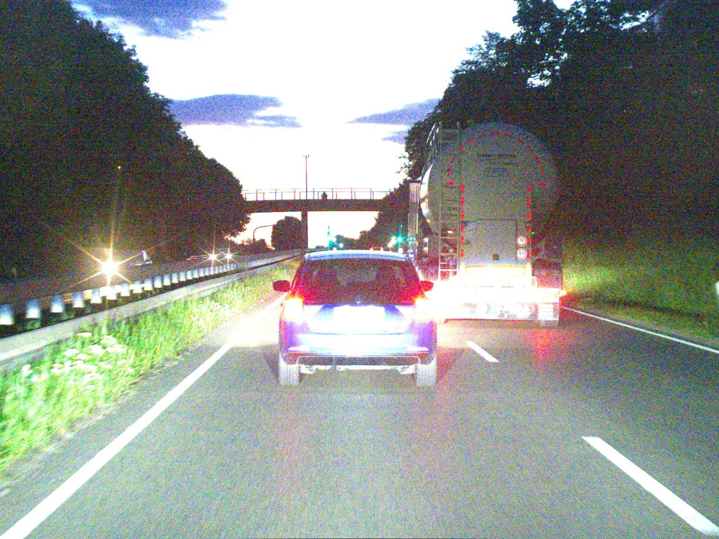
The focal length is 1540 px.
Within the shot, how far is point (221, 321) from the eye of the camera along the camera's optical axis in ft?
83.1

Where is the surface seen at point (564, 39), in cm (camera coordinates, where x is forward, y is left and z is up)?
(6404, -851, 952)

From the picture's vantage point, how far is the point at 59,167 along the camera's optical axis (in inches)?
2945

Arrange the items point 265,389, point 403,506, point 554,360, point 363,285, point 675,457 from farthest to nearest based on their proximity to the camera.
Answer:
point 554,360 → point 265,389 → point 363,285 → point 675,457 → point 403,506

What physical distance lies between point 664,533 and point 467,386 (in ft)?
28.0

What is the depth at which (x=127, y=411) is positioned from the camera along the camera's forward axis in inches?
549

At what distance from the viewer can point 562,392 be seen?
1608cm

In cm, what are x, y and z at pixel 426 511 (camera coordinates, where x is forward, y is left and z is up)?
(894, -39, -140)

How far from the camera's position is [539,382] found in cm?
1726

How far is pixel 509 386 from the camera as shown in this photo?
1668 cm

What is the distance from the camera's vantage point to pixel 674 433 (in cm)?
1277

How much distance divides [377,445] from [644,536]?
12.5ft

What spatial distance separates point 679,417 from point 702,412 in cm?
65

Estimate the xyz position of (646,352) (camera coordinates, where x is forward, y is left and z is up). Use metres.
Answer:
(22.02, -4.10, -1.18)

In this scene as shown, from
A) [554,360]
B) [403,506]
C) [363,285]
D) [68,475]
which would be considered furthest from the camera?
[554,360]

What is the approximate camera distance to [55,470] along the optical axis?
10369 mm

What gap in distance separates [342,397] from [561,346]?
835 centimetres

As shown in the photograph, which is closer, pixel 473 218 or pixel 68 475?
pixel 68 475

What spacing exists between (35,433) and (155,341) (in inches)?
279

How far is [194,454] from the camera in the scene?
11.1m

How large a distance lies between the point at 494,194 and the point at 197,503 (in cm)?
1919

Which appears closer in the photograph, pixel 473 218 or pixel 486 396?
pixel 486 396

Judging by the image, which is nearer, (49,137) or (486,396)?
(486,396)
